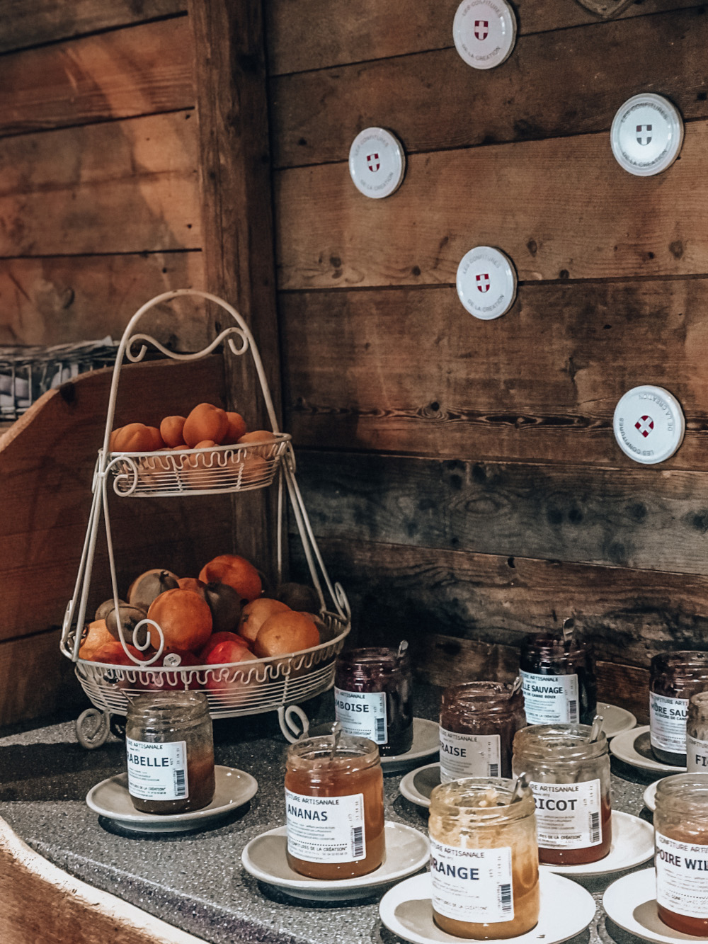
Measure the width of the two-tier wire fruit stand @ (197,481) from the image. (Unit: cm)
I'd estimate 25 cm.

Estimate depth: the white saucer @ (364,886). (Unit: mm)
1404 mm.

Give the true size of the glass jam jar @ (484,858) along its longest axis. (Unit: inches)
Maybe 5 in.

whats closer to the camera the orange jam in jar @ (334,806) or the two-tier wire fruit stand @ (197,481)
The nearer one is the orange jam in jar.

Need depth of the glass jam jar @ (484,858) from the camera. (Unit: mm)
I'd say 1301 mm.

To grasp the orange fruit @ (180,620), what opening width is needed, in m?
I'd put it at 0.07 m.

